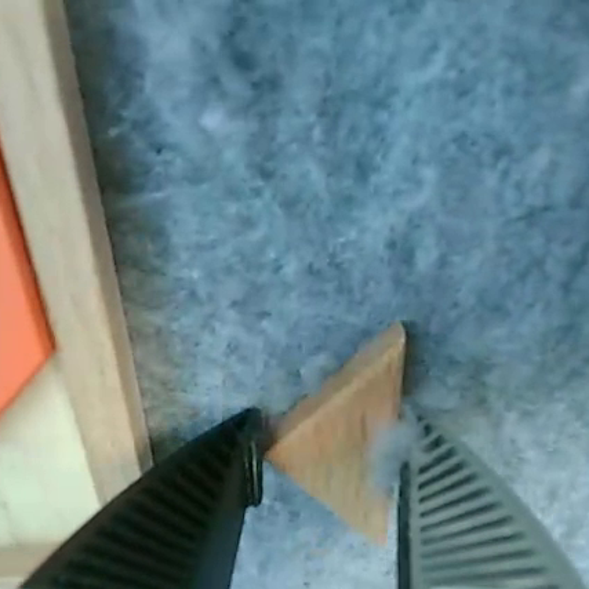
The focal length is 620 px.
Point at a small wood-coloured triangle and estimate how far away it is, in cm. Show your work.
Location: (344, 426)
Opposite edges: (271, 419), (382, 431)
Apparent size = √((382 − 271)² + (431 − 419)²) = 112 px
True size ≈ 2.1 cm
Depth = focal length × true size ÷ apparent size = 620 × 2.1 ÷ 112 = 11.6 cm
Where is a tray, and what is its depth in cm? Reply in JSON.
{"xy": [54, 221], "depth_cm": 8.6}
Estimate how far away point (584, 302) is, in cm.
10.7
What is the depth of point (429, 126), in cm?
9.0
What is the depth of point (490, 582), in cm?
7.9
